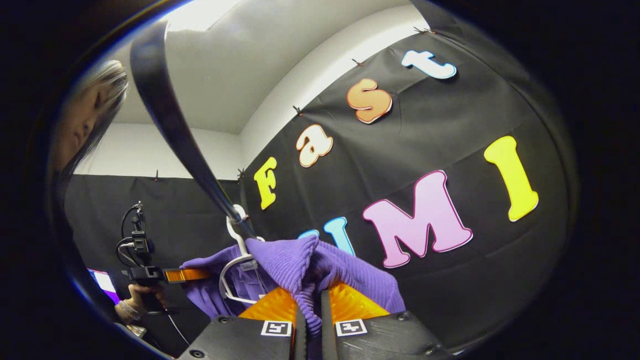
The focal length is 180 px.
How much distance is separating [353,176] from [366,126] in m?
0.24

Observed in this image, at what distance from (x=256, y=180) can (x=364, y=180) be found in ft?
2.71

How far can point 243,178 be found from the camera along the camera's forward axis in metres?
1.36

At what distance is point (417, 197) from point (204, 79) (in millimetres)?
2256

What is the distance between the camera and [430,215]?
46.6cm

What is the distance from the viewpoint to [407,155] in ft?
1.85

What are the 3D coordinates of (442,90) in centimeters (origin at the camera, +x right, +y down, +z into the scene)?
(47.0, -39.6, 47.1)

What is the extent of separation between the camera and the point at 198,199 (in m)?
1.12

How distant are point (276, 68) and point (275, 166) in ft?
4.91

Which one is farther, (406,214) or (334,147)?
(334,147)

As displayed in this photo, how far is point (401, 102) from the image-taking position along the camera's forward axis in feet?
1.94

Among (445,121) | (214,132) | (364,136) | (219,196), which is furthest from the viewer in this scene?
(214,132)

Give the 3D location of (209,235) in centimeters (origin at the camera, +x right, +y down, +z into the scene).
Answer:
(-76.7, 43.2, 101.0)

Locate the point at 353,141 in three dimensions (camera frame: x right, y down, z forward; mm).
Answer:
(140, -186, 725)

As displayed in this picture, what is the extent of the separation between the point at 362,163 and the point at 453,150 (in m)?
0.35

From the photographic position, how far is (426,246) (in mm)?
455

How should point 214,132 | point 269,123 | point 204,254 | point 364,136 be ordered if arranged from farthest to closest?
point 214,132 > point 269,123 > point 204,254 > point 364,136

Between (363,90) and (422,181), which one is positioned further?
(363,90)

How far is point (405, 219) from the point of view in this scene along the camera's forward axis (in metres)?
0.52

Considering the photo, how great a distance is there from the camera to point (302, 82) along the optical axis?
151.2 cm

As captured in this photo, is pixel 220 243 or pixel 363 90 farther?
pixel 220 243

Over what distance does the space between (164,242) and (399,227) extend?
1386 millimetres

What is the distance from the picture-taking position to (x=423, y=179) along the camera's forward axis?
1.659ft
